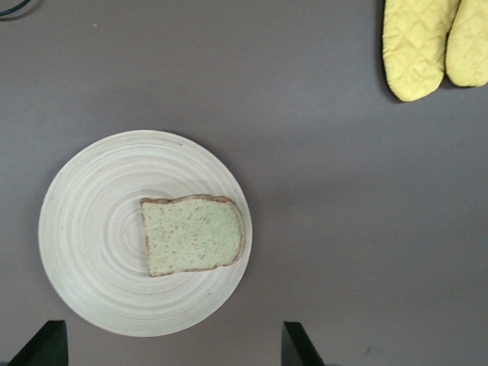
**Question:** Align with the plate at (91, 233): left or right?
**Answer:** left

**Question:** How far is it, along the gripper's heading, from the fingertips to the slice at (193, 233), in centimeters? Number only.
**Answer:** 35.5

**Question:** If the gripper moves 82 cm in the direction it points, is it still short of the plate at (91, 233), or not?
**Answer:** Nope.

